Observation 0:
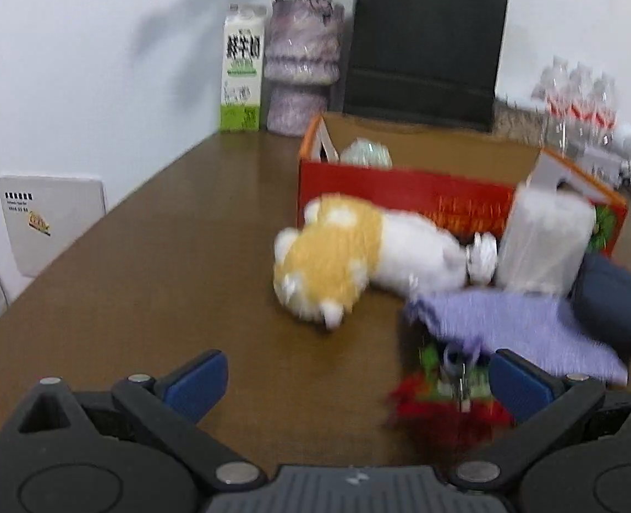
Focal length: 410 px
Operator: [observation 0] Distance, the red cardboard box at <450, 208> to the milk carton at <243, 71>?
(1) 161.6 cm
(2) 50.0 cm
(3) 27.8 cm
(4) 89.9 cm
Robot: 2
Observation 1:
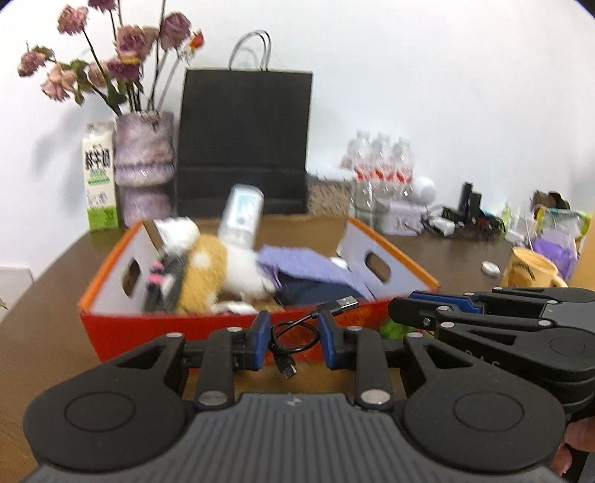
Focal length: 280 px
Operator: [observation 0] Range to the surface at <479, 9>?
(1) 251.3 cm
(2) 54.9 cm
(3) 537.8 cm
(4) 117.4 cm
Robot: 2
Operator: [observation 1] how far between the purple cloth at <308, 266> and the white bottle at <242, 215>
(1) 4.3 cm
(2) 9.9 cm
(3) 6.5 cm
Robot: 2
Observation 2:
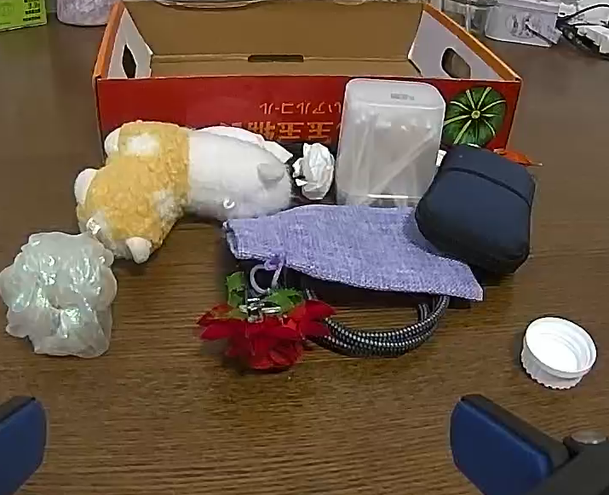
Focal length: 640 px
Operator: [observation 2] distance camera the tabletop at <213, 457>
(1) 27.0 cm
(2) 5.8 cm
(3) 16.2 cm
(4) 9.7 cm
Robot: 1
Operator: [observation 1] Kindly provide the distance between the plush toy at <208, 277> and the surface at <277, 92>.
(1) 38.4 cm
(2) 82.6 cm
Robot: 1
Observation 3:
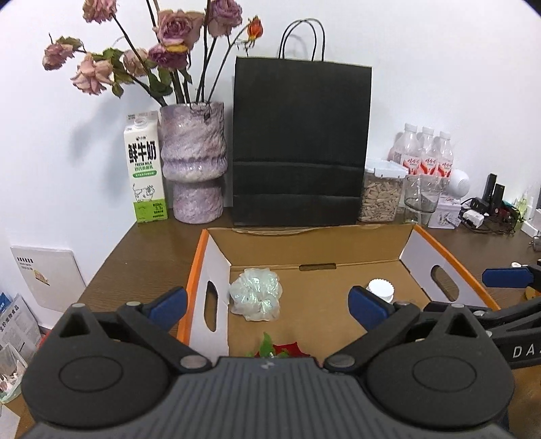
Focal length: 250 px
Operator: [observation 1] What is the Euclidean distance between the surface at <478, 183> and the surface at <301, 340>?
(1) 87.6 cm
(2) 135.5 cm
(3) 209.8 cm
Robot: 1
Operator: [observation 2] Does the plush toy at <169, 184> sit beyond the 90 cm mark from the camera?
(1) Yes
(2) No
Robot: 2
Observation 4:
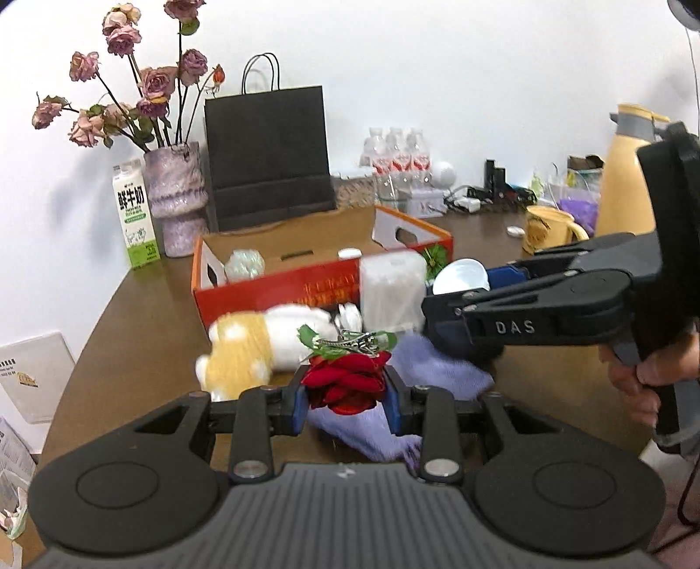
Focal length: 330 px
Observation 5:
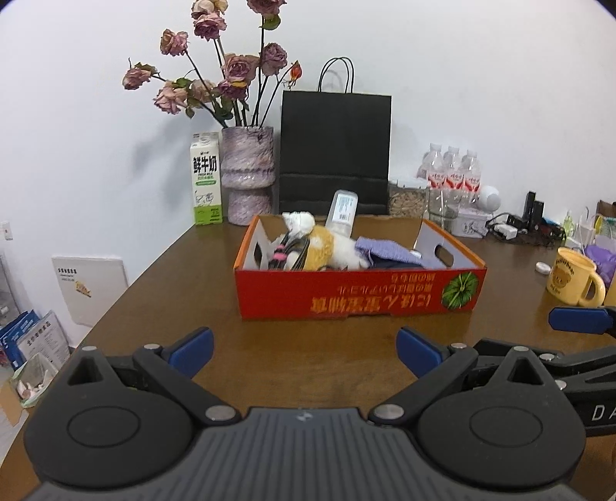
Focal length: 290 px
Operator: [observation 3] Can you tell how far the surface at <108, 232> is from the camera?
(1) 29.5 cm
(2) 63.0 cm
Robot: 2
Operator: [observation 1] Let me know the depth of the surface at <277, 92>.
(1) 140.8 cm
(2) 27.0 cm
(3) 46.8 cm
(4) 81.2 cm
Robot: 3
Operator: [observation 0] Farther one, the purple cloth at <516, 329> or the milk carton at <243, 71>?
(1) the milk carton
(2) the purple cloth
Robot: 1
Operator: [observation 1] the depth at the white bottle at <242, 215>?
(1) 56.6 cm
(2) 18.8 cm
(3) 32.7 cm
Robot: 3
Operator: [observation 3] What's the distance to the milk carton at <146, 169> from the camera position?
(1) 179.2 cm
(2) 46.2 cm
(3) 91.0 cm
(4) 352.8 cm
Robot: 2
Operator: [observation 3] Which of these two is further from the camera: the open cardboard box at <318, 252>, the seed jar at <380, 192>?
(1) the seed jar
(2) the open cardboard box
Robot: 1
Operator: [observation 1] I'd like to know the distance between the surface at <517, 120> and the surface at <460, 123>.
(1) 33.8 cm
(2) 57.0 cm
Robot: 1
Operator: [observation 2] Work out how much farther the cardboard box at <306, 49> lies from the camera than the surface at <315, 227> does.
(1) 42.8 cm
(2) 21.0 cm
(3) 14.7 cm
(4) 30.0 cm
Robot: 4
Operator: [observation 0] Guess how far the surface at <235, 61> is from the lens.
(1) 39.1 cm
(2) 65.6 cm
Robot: 2
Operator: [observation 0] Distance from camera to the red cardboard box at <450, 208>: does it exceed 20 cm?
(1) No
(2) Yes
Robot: 2
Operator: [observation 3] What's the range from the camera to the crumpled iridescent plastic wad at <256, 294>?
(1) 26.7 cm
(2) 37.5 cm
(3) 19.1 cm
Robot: 1
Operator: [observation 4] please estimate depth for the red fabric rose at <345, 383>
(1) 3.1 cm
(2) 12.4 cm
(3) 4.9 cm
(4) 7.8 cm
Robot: 2
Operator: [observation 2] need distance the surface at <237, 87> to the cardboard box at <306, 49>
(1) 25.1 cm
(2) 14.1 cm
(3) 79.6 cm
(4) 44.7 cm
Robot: 1
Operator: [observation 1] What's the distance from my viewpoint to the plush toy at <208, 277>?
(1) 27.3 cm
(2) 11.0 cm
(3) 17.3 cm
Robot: 1
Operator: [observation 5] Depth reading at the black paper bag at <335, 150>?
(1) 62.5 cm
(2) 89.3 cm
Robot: 1
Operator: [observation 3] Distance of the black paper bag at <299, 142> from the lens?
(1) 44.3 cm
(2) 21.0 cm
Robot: 1
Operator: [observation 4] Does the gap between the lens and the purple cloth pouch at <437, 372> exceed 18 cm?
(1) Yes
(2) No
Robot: 1
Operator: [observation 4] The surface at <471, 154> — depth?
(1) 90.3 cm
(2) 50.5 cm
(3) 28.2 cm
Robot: 1
